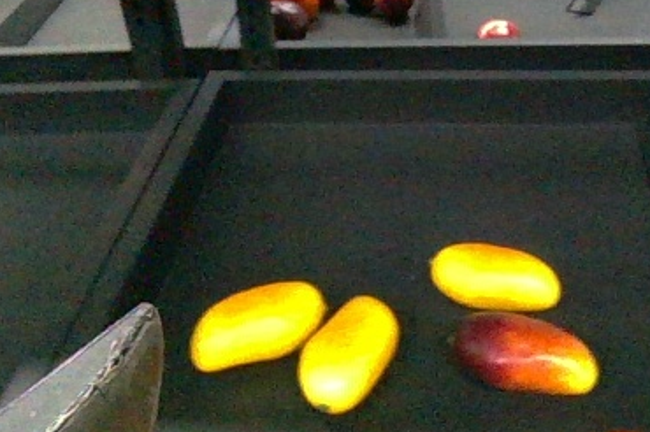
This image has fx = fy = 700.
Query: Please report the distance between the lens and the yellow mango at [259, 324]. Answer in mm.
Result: 593 mm
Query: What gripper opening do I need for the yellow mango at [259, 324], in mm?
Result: 66 mm
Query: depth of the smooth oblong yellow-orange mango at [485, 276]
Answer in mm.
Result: 639 mm
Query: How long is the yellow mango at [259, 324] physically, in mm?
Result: 116 mm
